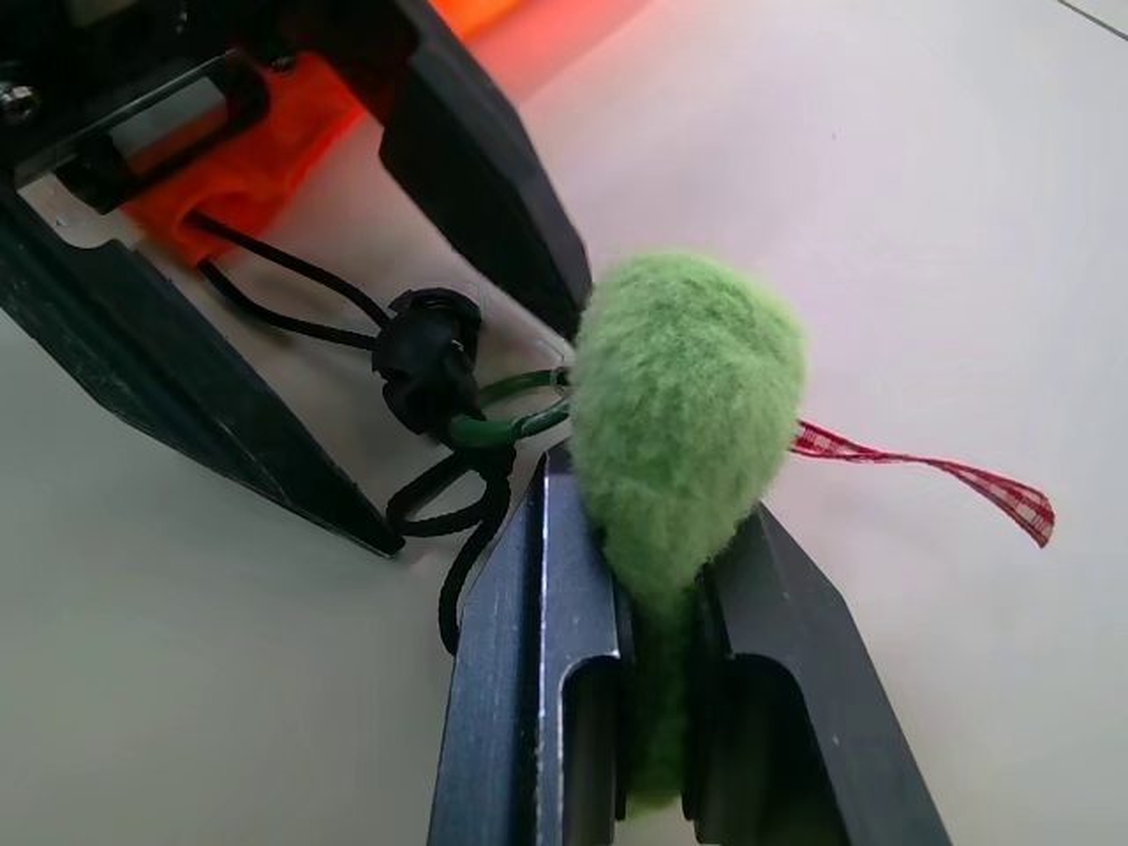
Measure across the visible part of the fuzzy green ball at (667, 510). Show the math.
Real size ≈ 4.6 cm
Opposite edges: (635, 716), (706, 260)
Size in pixels = √((706 − 635)² + (716 − 260)²) = 461 px
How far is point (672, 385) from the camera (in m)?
0.064
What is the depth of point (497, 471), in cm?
11.2
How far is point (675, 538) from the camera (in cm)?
6.4
